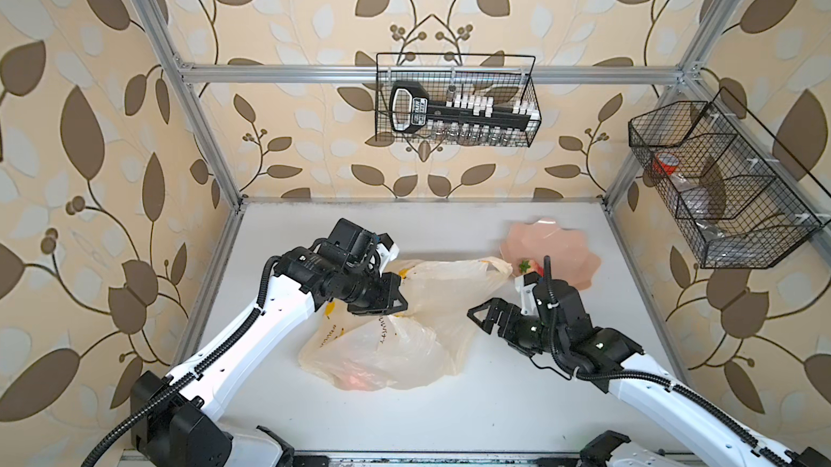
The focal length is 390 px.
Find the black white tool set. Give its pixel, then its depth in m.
(445, 117), 0.854 m
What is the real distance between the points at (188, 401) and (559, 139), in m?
1.048
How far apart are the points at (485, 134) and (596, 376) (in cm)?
55.3
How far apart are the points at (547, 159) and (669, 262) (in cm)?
41.2
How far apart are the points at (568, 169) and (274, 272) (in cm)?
96.0
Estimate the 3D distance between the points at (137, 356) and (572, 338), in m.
0.851
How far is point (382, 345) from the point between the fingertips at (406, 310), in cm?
8.1
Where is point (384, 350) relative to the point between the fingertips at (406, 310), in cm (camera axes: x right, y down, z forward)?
-4.3, 7.6, 0.5
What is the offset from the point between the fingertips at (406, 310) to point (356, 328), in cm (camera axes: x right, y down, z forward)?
-9.8, 4.0, 2.8
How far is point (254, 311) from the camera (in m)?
0.476
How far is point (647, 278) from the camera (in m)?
1.099
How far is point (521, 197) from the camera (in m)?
1.261
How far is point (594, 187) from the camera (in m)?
1.227
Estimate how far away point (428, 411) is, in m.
0.836
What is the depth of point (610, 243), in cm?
112.5
